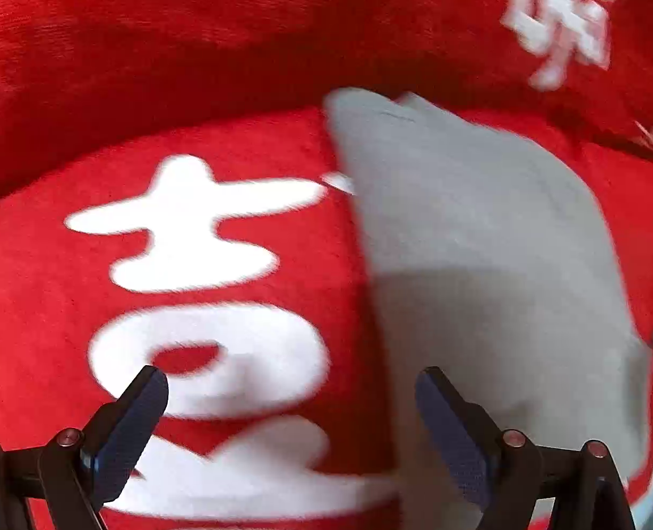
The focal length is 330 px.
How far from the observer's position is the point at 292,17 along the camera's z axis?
0.480 ft

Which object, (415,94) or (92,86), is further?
(415,94)

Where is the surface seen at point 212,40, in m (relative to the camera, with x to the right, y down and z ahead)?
(-0.060, -0.129, 0.148)

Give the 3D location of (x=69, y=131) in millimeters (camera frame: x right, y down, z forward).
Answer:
(-187, -103, 176)

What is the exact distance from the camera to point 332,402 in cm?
18.3

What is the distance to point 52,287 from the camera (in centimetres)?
18.8

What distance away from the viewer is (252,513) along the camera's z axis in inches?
5.77

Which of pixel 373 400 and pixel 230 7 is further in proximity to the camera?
pixel 373 400

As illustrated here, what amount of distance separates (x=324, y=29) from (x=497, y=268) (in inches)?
6.72

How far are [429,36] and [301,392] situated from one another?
0.781 ft

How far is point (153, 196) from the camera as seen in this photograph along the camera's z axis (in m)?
0.212

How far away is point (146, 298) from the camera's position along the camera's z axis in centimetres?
19.1

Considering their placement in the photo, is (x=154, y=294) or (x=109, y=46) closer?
(x=109, y=46)

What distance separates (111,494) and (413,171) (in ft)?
0.708

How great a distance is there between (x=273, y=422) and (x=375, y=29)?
0.797ft

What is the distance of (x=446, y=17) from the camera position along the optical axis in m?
0.155

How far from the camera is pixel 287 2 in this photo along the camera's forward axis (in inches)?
5.33
